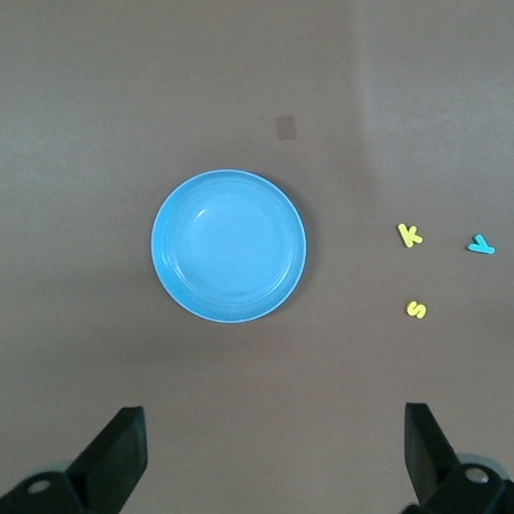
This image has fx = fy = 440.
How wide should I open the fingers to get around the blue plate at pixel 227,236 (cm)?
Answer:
approx. 19.6 cm
